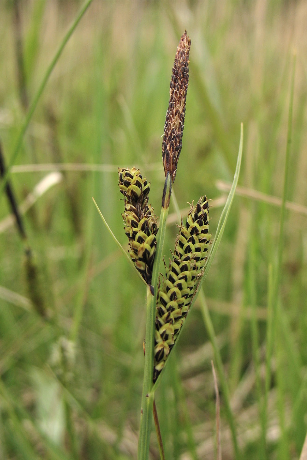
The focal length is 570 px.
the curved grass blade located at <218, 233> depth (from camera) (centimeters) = 8
